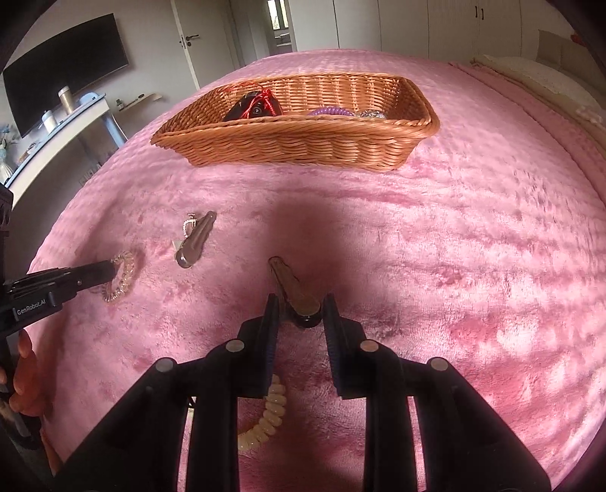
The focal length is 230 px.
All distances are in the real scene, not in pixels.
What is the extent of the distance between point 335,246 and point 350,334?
7.5 cm

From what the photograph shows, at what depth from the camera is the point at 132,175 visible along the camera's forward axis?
0.273 metres

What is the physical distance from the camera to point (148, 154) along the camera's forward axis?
0.311 metres

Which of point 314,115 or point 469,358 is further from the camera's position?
point 314,115

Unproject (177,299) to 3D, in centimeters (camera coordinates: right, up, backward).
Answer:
(-8.4, -3.6, -13.9)

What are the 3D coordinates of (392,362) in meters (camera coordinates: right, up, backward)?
(0.030, -0.039, -0.067)

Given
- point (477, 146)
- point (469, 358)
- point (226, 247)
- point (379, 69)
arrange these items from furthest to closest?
point (379, 69)
point (477, 146)
point (226, 247)
point (469, 358)

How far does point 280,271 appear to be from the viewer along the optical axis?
142mm

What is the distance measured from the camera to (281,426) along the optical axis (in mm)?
88

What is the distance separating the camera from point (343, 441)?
0.080m

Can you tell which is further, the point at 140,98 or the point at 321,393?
the point at 140,98

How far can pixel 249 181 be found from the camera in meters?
0.209

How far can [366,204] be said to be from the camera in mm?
172

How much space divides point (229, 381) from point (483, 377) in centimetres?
12.7

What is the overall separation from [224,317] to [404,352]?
0.104m

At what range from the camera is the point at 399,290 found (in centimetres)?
12.7

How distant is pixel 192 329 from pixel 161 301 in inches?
1.44
